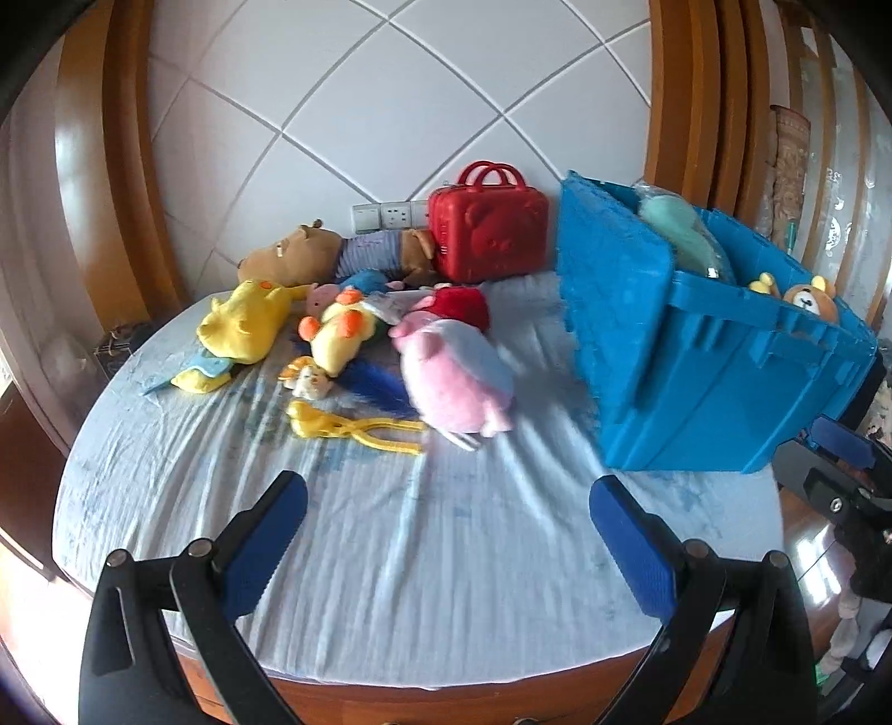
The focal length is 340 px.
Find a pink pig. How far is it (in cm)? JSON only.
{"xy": [452, 380], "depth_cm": 39.3}
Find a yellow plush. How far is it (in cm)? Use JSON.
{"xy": [246, 324], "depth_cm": 52.8}
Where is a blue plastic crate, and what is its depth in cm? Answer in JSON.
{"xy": [697, 385], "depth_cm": 28.7}
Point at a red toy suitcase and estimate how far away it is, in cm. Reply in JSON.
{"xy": [489, 229], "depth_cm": 71.9}
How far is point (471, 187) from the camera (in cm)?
68.7
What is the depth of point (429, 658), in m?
0.250
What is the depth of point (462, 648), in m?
0.259
